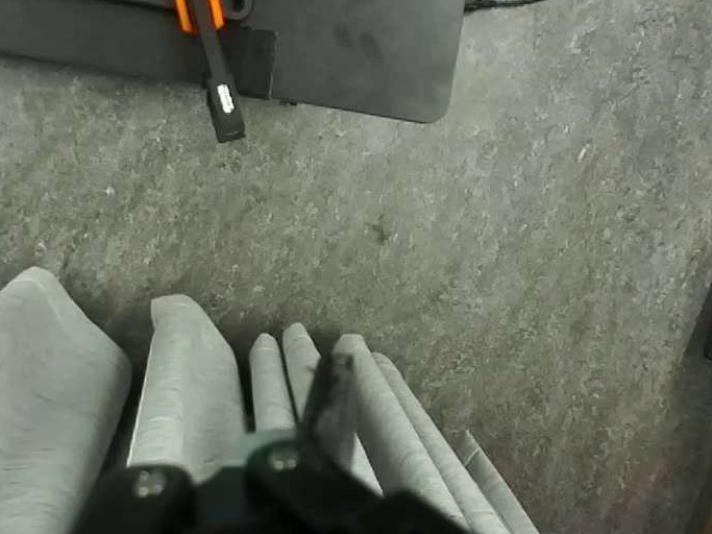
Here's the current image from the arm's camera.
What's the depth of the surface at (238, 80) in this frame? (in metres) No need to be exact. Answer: Maybe 0.57 meters.
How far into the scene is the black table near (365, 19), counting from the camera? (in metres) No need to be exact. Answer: The depth is 0.59 meters.
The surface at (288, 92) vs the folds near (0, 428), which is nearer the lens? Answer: Going with the surface at (288, 92).
